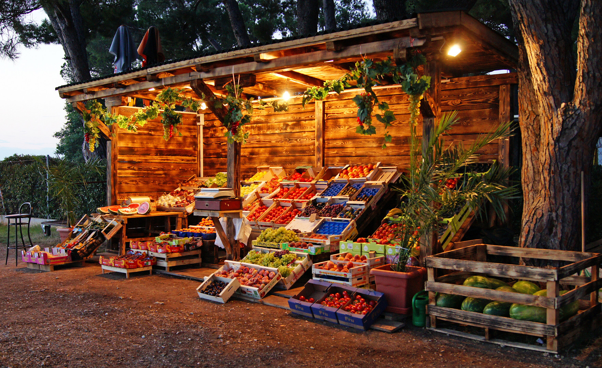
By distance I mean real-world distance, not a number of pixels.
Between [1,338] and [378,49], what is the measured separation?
5.03m

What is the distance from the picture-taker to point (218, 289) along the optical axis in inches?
242

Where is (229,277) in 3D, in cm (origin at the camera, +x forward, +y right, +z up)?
(641, -95, -125)

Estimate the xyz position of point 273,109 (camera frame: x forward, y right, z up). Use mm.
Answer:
(9742, -554, 1506)

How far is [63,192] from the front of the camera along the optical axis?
10.2 metres

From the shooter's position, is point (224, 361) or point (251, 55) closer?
point (224, 361)

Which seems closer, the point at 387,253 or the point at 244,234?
the point at 387,253

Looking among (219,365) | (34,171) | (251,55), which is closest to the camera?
(219,365)

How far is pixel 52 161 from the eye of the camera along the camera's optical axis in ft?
47.8

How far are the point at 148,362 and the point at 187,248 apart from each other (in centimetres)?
398

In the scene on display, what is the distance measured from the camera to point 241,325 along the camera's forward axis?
5.08 m

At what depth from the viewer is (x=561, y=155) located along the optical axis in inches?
216

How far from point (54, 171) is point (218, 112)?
490 cm

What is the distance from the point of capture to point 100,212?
904 centimetres

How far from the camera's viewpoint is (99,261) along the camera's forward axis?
7918 millimetres

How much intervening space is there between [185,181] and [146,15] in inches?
297

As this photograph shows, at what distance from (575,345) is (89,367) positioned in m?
4.22

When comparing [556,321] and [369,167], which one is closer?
[556,321]

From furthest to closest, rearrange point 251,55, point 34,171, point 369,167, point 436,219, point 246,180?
1. point 34,171
2. point 246,180
3. point 369,167
4. point 251,55
5. point 436,219

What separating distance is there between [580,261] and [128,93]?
7.73 m

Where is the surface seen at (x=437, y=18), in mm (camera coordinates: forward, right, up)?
(5059, 1435, 1750)

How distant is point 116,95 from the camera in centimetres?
911

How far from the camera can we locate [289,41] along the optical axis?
6234mm
